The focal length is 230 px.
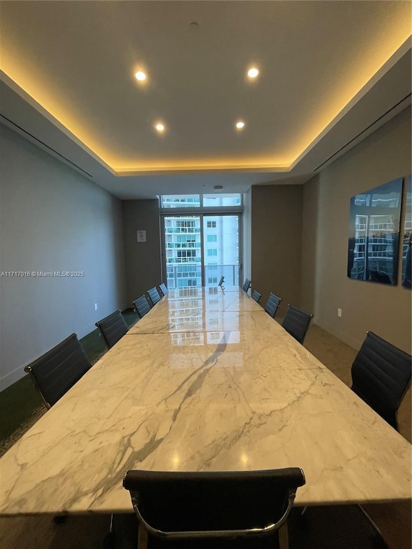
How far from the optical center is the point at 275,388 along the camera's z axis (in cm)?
100

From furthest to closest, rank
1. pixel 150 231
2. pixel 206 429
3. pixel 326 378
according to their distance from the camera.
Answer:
1. pixel 150 231
2. pixel 326 378
3. pixel 206 429

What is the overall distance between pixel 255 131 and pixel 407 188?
1845 millimetres

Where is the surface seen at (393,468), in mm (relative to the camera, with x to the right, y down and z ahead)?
(505, 524, 625)

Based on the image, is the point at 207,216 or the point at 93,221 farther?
the point at 207,216

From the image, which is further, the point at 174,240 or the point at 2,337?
the point at 174,240

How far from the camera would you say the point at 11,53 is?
180 cm

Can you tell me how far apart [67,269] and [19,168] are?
1434 millimetres

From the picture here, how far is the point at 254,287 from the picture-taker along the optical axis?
5023 mm

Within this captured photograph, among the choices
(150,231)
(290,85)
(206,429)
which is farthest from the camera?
(150,231)

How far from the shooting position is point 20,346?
260 centimetres

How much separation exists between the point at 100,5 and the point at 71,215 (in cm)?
272

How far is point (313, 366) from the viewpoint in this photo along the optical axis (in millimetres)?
1183

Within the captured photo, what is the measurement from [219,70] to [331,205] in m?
2.65

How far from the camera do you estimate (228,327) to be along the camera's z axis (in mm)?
1823

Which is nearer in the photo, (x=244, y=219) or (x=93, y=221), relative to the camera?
(x=93, y=221)

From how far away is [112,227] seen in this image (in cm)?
517

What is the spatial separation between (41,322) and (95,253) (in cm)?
175

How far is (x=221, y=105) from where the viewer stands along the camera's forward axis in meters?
2.50

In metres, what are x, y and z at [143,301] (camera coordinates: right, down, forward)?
(-0.73, 0.32, 2.74)

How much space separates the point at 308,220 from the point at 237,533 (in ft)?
15.7

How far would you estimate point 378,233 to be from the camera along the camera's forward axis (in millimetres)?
2699

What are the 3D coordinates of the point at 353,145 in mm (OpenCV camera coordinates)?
(1941, -1699, 3061)
